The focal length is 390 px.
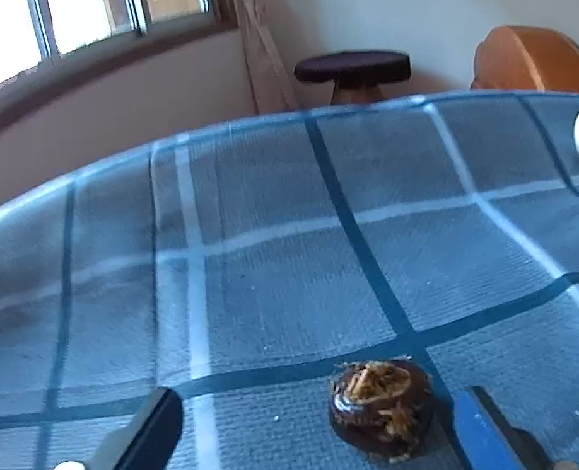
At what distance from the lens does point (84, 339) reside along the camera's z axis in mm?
214

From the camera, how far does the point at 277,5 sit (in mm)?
2146

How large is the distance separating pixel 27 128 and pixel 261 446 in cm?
123.5

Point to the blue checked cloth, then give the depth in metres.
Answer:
(266,247), 0.247 metres

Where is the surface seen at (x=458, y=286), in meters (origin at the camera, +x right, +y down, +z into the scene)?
(0.095, 0.027, 0.201)

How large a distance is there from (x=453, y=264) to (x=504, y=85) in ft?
4.486

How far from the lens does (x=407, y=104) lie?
0.313 m

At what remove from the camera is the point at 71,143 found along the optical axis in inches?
44.95

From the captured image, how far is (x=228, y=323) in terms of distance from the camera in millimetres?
202

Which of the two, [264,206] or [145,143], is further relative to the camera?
[145,143]

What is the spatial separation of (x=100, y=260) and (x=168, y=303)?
2.99 inches

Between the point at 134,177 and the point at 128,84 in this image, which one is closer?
the point at 134,177

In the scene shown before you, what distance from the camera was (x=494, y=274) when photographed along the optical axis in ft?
0.665

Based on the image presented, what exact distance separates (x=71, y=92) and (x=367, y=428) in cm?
138.1

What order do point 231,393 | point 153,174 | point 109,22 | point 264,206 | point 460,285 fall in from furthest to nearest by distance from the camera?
point 109,22, point 153,174, point 264,206, point 460,285, point 231,393

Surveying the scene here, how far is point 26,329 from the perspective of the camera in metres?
0.229

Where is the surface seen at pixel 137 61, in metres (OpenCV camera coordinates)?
(-0.624, -0.725, 1.382)

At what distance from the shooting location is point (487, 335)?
0.170 m
